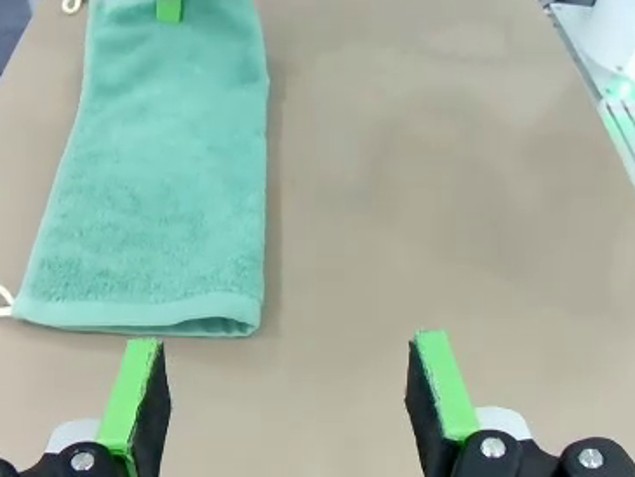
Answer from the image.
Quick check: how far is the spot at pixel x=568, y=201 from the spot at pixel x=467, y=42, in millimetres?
225 millimetres

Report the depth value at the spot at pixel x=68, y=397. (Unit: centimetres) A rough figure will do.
38 centimetres

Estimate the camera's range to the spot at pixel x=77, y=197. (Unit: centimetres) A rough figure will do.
47 centimetres

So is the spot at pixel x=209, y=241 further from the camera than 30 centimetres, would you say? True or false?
true

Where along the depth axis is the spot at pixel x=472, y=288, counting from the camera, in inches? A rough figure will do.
18 inches

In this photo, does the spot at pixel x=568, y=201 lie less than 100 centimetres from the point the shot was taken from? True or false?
true

